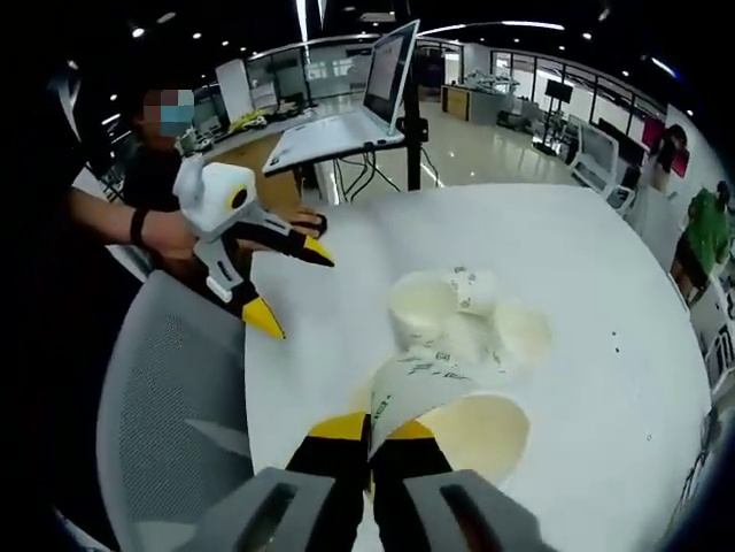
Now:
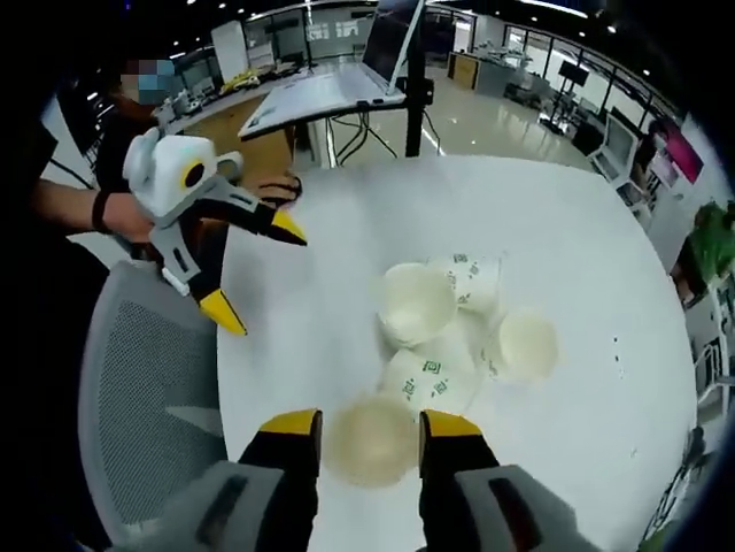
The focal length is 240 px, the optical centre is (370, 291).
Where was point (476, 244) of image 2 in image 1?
[474, 261]
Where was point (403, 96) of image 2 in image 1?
[402, 135]
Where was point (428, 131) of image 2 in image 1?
[427, 166]
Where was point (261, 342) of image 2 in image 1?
[287, 350]
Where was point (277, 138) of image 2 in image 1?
[287, 178]
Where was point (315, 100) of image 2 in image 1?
[326, 141]
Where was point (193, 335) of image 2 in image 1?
[218, 347]
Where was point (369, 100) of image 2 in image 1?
[374, 141]
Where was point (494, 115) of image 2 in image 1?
[489, 145]
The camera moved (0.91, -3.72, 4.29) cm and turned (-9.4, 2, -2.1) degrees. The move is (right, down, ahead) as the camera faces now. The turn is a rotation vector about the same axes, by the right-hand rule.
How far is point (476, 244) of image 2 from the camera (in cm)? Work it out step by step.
In image 1: (474, 261)
Lens distortion: too large to triangulate
Depth by eye ≈ 33.5 cm
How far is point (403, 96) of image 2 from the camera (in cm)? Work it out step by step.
In image 1: (402, 135)
Lens distortion: too large to triangulate
Depth by eye ≈ 27.8 cm
